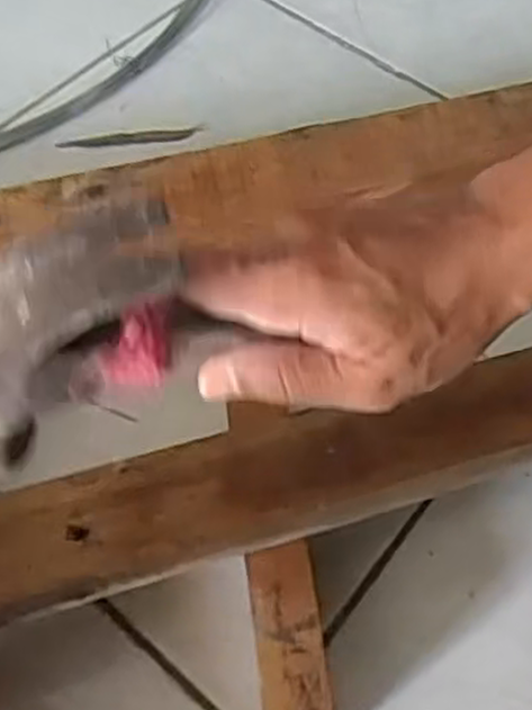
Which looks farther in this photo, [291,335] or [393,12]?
[393,12]

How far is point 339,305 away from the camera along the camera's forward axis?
295mm

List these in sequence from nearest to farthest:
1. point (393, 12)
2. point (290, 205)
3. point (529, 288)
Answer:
point (529, 288) → point (290, 205) → point (393, 12)

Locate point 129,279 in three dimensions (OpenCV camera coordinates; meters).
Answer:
(-0.039, -0.022, 0.254)

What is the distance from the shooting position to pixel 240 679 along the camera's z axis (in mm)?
449

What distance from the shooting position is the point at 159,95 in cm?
63.3

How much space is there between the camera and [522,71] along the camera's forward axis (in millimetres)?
638

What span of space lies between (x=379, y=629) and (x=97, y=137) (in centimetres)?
38.4

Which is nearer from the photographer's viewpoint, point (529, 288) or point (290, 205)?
point (529, 288)

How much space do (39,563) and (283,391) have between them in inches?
5.81

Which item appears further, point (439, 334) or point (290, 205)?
point (290, 205)

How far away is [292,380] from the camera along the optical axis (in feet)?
1.01

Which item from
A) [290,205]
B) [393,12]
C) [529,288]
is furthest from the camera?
[393,12]

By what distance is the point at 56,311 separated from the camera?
10.06 inches

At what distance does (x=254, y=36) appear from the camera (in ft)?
2.16

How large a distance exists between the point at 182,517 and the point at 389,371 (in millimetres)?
140

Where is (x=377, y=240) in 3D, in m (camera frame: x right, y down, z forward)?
(0.040, -0.041, 0.304)

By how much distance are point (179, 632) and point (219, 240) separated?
20.0cm

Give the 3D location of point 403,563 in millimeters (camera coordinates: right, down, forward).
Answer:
(73, 107, 465)

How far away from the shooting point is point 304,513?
0.40 m

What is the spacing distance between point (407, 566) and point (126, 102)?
383 mm

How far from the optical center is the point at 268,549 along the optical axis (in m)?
0.42

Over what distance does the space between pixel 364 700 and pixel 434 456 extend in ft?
0.41
